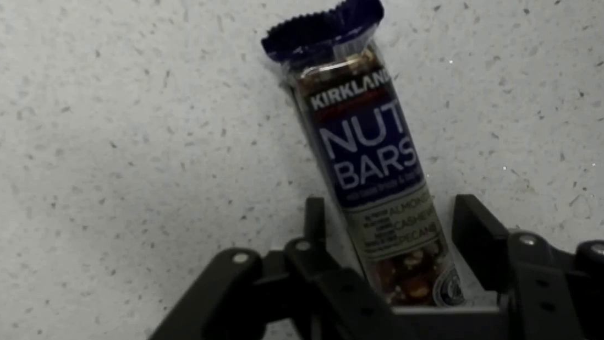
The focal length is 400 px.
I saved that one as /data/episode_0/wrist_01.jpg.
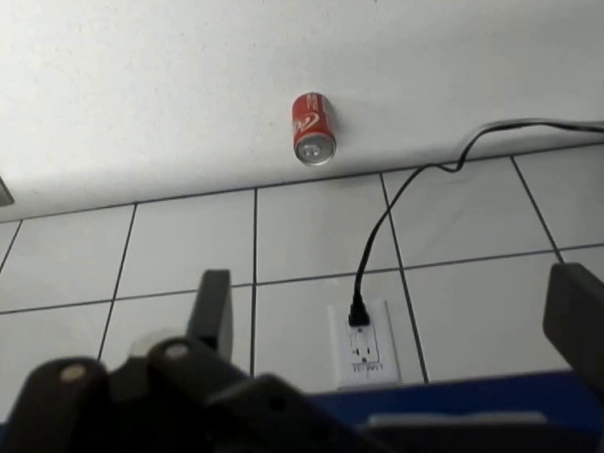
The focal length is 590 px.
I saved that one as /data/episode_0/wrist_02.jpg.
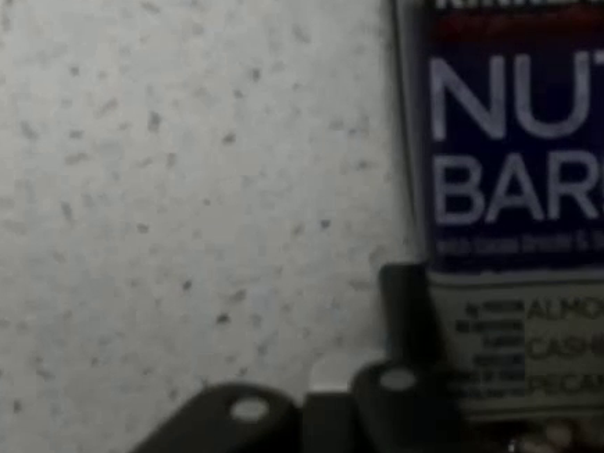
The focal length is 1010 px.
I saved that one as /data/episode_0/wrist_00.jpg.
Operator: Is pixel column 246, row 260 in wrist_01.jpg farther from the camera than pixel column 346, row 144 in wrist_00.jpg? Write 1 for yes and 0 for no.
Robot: 0
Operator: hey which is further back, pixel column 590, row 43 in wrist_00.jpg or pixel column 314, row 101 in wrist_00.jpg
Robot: pixel column 314, row 101 in wrist_00.jpg
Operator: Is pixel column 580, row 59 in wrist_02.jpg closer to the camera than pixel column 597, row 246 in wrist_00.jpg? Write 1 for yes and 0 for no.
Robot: 0
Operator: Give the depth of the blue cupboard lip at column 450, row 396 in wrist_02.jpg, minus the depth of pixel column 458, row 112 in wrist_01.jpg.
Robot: 13.3 centimeters
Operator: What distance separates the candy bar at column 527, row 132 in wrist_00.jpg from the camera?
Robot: about 14.1 centimeters
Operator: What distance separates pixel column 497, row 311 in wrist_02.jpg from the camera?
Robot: about 73.3 centimeters
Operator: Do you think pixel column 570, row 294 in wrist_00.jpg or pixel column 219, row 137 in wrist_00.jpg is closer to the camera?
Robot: pixel column 570, row 294 in wrist_00.jpg
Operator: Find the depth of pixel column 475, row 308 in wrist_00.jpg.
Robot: about 14.9 centimeters
